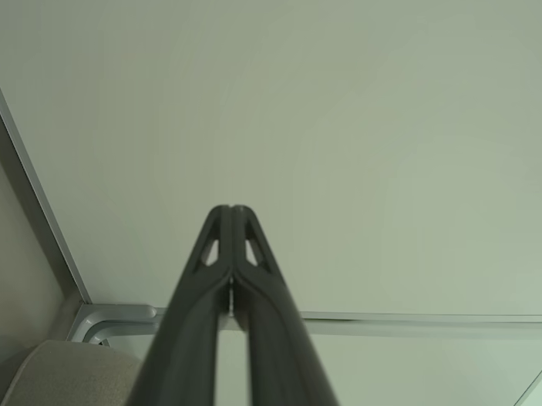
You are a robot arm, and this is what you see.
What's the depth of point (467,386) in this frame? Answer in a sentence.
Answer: The distance between the camera and point (467,386) comes out to 1046 millimeters.
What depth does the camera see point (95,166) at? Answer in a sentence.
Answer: Point (95,166) appears at a camera distance of 632 millimeters.
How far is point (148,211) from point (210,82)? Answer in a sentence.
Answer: Point (210,82) lies at a distance from point (148,211) of about 279 millimeters.
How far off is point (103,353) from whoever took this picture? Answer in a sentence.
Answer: Seen from the camera, point (103,353) lies at a depth of 650 millimeters.
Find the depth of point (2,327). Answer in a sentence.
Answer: From the viewpoint of this photo, point (2,327) is 649 millimeters away.
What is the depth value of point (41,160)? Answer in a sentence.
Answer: The photo places point (41,160) at a depth of 621 millimeters.
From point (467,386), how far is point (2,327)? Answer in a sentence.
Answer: The straight-line distance between point (467,386) and point (2,327) is 1119 millimeters.
